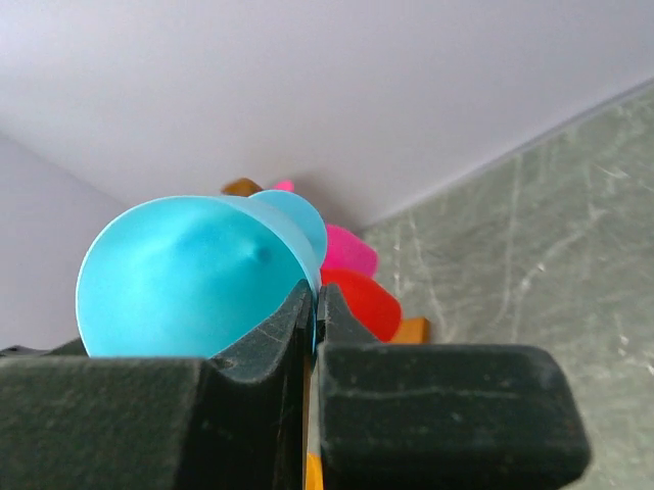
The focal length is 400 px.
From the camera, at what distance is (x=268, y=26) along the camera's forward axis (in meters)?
0.625

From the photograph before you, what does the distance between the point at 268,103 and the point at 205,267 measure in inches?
24.45

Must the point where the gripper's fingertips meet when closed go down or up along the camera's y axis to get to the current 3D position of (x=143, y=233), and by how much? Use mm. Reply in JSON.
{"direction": "up", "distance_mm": 20}

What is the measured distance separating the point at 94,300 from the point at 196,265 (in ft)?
0.146

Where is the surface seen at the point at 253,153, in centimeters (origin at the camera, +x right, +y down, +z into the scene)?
(-16.7, -18.4, 83.3)

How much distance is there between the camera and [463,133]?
0.741 meters

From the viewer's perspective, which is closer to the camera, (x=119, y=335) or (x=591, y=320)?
(x=119, y=335)

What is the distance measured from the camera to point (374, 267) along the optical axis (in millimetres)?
565

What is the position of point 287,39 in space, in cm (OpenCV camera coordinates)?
(-7.5, -32.4, 63.8)

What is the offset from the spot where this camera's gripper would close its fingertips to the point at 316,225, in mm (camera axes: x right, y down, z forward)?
(-5, -24, 31)

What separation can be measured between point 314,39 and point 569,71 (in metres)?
0.409

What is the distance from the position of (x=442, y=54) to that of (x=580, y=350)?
1.545 feet

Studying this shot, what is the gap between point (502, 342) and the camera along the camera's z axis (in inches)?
22.05

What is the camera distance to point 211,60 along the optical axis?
2.233 ft

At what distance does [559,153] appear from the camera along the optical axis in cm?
67.1

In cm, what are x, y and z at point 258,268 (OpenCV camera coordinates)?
(-3.6, 1.2, 18.7)

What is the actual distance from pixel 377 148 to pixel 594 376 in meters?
0.520

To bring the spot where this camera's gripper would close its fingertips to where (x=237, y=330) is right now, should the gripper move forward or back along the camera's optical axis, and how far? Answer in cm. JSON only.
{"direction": "forward", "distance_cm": 3.1}

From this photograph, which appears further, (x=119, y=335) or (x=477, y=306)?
(x=477, y=306)

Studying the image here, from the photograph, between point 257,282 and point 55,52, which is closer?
point 257,282

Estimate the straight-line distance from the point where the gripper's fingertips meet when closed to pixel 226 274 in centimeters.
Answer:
5.7

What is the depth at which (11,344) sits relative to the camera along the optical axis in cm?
73.3

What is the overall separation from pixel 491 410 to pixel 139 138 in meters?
0.930

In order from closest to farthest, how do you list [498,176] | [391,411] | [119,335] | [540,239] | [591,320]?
[391,411] → [119,335] → [591,320] → [540,239] → [498,176]

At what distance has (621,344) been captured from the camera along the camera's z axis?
45.8 cm

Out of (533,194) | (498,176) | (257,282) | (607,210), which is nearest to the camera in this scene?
(257,282)

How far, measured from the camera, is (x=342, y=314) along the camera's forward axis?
0.107 metres
